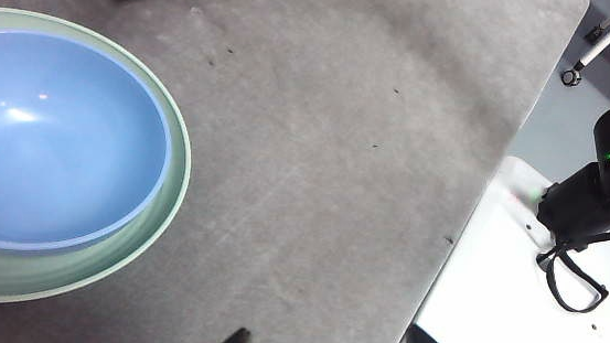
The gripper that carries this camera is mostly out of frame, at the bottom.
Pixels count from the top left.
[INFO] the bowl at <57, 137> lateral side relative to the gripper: Left
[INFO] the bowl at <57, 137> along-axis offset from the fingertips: 21 centimetres
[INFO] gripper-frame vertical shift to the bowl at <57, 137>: Up: 1 centimetre
